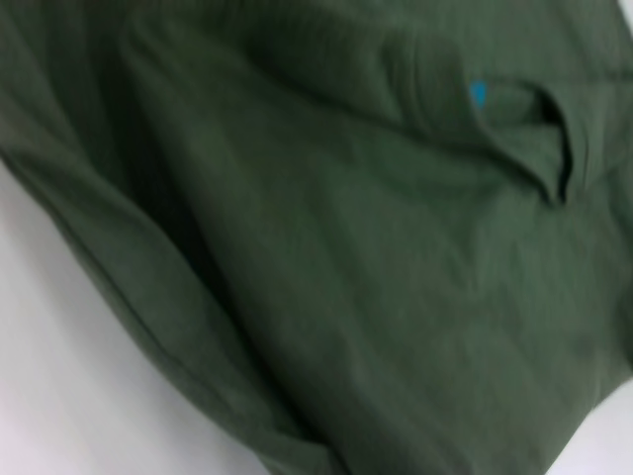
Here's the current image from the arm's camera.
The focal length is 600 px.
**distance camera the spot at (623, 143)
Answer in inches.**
Depth: 17 inches.

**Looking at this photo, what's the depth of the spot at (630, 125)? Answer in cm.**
Depth: 43 centimeters.

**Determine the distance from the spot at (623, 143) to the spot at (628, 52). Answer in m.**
The distance is about 0.09 meters.

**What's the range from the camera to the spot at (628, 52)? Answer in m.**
0.47 meters or so.

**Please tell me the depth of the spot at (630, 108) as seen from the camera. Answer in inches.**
It's roughly 17 inches from the lens.

